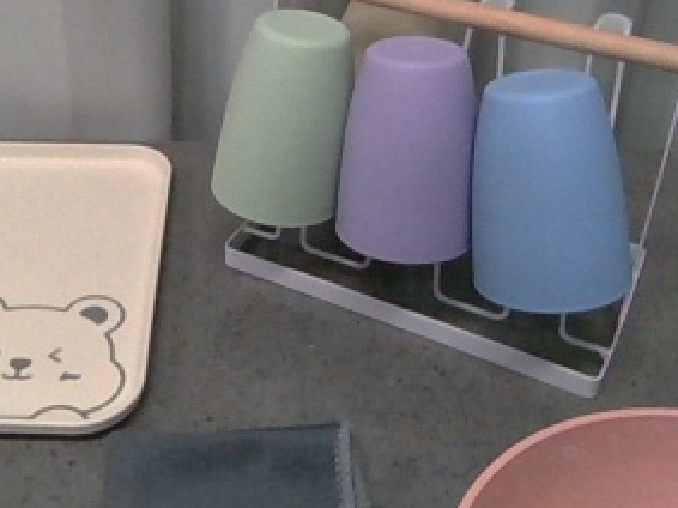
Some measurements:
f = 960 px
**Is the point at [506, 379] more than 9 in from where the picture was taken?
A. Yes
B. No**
A

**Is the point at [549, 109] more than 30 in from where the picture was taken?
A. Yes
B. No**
B

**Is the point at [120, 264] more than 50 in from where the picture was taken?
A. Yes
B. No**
B

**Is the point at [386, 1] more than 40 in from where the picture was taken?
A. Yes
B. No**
B

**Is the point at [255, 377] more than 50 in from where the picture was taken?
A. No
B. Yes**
A

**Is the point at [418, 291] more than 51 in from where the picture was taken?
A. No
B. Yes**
A

